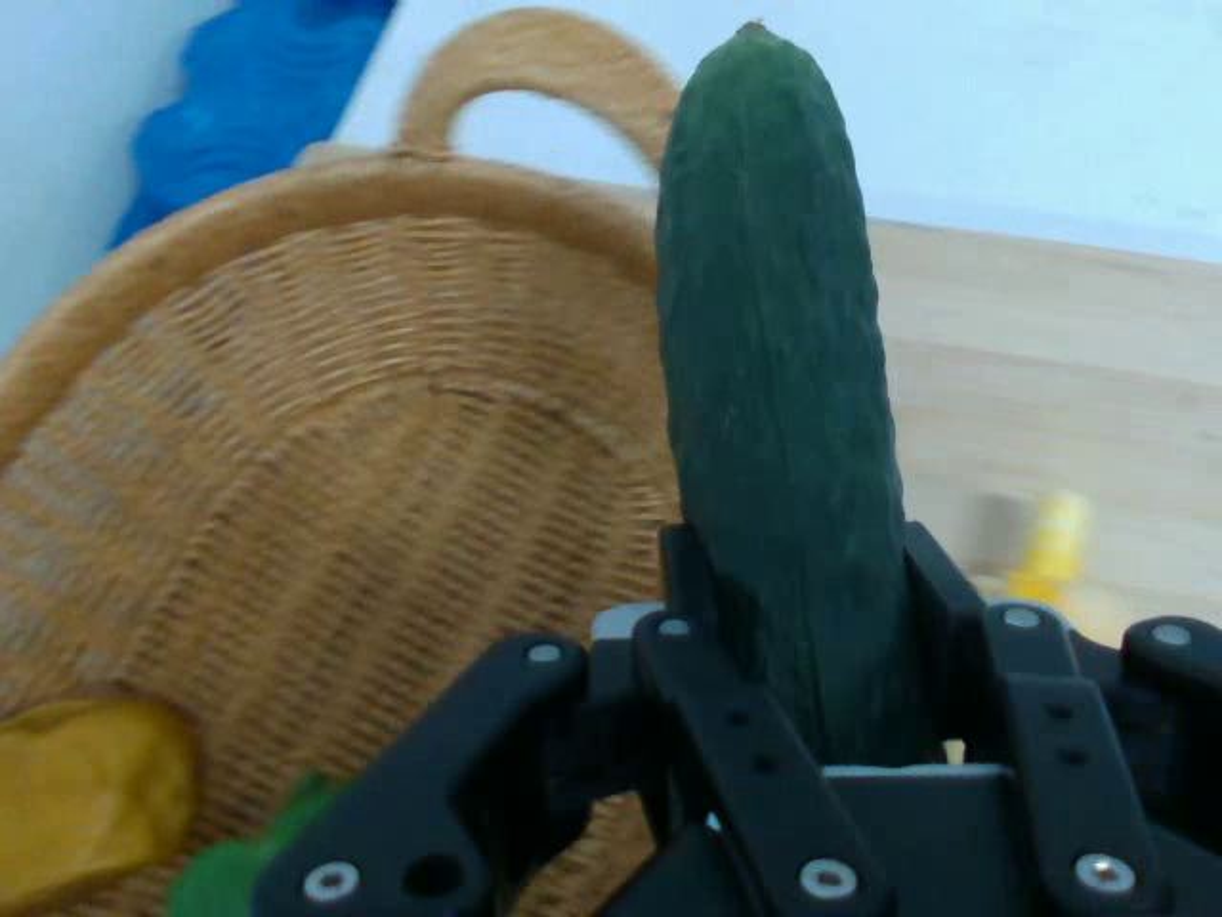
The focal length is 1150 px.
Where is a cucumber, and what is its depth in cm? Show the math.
Pixel: (783, 430)
Edge pixels: (671, 415), (884, 386)
Size in the image = √((884 − 671)² + (415 − 386)²) = 215 px
Actual size ≈ 3.2 cm
Depth = focal length × actual size / size in the image = 1150 × 3.2 / 215 = 17.1 cm
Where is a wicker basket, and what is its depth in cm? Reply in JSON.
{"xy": [333, 438], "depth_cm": 40.0}
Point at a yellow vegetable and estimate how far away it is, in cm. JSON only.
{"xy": [96, 772], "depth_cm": 32.4}
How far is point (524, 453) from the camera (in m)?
0.391
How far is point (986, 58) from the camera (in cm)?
43.1
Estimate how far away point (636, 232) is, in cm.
34.1
